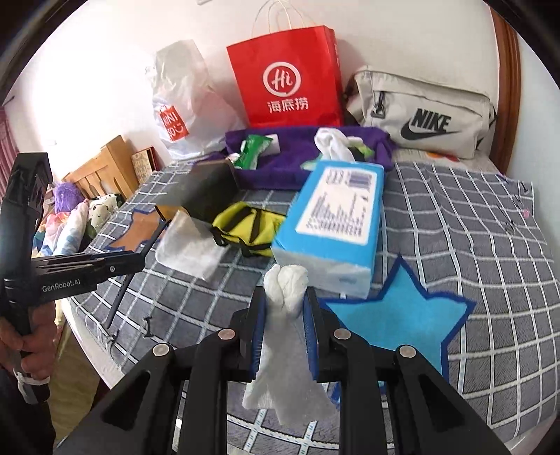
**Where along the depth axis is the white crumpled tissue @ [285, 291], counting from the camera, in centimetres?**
11.5 centimetres.

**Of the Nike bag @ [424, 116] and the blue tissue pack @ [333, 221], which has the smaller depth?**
The blue tissue pack.

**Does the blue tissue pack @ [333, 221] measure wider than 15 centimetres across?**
No.

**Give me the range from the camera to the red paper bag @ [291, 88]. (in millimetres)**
387 millimetres.

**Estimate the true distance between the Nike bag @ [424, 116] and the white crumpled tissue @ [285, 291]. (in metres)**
0.441 metres.

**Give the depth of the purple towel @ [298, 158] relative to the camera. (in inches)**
15.7 inches.

